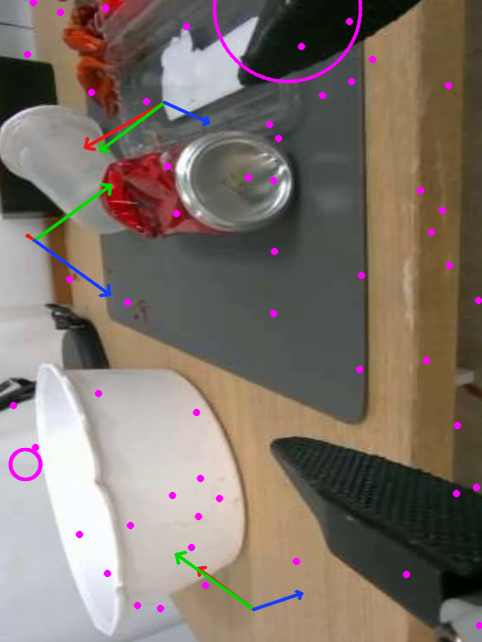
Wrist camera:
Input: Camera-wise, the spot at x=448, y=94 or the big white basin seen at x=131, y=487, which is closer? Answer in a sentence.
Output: The spot at x=448, y=94 and the big white basin seen at x=131, y=487 differ in depth, and the closer of them is the spot at x=448, y=94.
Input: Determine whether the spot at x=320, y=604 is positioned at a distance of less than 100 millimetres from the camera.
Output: no
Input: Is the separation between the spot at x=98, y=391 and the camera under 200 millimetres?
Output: no
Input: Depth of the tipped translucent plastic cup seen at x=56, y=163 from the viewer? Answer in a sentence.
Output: The tipped translucent plastic cup seen at x=56, y=163 appears at a camera distance of 427 millimetres.
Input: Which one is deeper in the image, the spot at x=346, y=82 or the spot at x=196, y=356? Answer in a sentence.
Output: Of the spot at x=196, y=356 and the spot at x=346, y=82, the more remote from the camera is the spot at x=196, y=356.
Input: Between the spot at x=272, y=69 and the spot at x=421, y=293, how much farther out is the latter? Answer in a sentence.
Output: The spot at x=421, y=293 is more remote from the camera than the spot at x=272, y=69 by 95 millimetres.
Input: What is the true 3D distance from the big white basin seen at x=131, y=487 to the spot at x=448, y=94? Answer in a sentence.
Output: Measured in 3D, the distance from the big white basin seen at x=131, y=487 to the spot at x=448, y=94 is 285 millimetres.
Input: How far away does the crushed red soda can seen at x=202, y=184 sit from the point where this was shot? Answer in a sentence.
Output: The range from the camera to the crushed red soda can seen at x=202, y=184 is 226 millimetres.
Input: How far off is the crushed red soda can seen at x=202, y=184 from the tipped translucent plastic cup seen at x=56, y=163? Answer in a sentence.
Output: Between the tipped translucent plastic cup seen at x=56, y=163 and the crushed red soda can seen at x=202, y=184, the distance is 253 millimetres.
